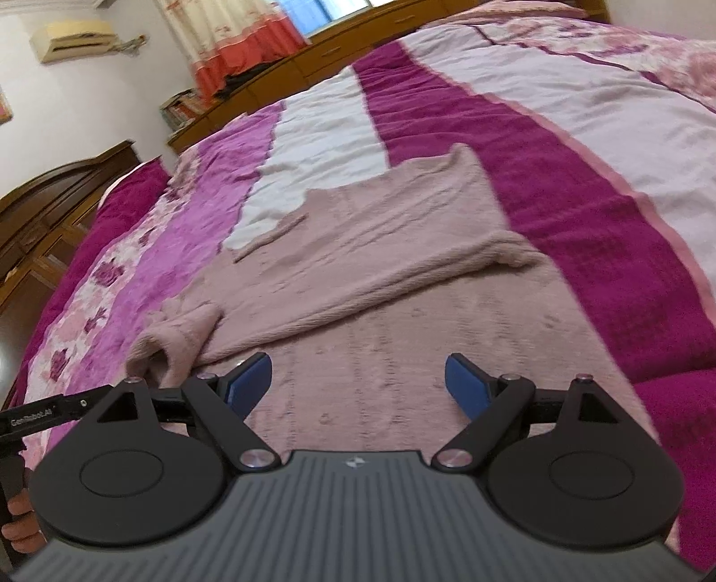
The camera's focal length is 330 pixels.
d_depth(the spot at pixel (93, 306), the spot at pixel (436, 141)) (cm) = 34
foreground pick, the spot at pixel (260, 345) vs the spot at pixel (479, 384) = spot at pixel (479, 384)
the spot at pixel (294, 288) z-depth (cm) = 29
viewer distance to the spot at pixel (362, 283) (cm) = 24
distance from camera to the spot at pixel (304, 476) (cm) = 5
